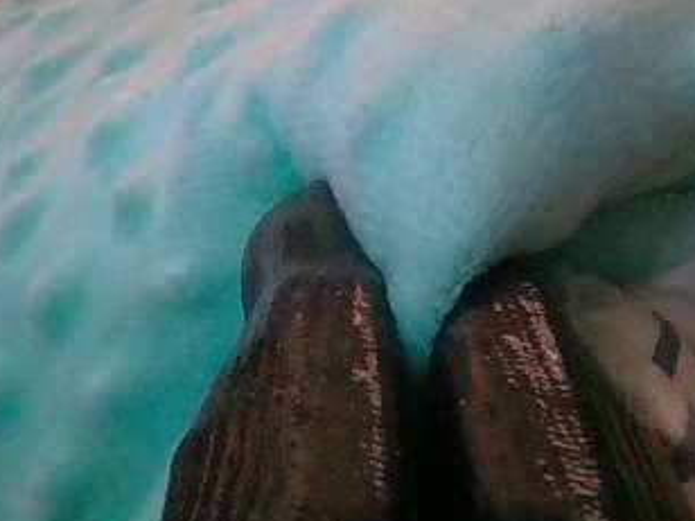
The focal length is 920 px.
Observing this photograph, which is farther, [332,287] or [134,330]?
[134,330]

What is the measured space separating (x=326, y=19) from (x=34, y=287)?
5.1 cm

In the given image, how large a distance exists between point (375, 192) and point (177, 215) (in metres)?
0.035

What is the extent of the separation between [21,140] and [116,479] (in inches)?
2.33

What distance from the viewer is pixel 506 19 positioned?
0.289 ft

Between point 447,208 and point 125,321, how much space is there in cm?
4.9

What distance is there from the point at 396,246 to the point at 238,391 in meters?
0.019

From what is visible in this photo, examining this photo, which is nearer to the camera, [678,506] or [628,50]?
[678,506]

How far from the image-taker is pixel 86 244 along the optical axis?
0.115 m

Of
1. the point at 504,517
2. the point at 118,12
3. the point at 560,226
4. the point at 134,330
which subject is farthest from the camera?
the point at 118,12

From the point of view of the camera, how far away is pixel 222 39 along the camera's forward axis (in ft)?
0.412

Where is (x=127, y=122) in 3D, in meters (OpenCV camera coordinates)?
(-0.030, -0.019, 0.123)

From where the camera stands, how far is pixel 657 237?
0.343ft

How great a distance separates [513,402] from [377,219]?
0.071ft

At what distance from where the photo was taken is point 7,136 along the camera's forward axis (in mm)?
146

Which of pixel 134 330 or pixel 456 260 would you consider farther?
pixel 134 330

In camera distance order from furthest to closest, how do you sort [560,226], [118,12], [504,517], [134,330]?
[118,12], [134,330], [560,226], [504,517]

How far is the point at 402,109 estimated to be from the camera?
85mm

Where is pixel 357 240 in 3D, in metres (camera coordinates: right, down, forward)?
(0.001, -0.002, 0.083)

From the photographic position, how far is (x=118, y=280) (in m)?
0.111

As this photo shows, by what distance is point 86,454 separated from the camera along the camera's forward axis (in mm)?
111

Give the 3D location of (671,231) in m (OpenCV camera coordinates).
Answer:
(0.037, -0.003, 0.105)

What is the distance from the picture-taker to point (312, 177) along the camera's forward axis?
9.5 centimetres
